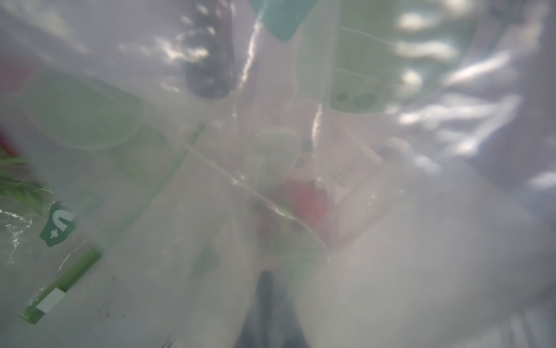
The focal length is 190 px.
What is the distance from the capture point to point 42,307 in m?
0.15

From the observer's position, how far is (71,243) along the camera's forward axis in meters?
0.18

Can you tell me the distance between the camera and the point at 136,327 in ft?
0.61

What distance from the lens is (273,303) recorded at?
0.269ft

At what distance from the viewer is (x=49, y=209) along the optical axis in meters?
0.18

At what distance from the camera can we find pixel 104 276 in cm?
20.2

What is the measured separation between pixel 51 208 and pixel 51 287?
0.07 m

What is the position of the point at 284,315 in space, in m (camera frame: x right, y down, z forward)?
(0.004, 0.047, 0.068)

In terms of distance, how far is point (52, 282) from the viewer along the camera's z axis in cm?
16.0

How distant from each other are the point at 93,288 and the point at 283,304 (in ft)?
0.75

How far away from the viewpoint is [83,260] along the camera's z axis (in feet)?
0.56

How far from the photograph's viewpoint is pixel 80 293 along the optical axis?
0.625 ft

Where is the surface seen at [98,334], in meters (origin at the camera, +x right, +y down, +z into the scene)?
(-0.160, 0.139, 0.178)

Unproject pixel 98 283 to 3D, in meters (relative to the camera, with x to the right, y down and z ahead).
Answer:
(-0.179, 0.106, 0.198)
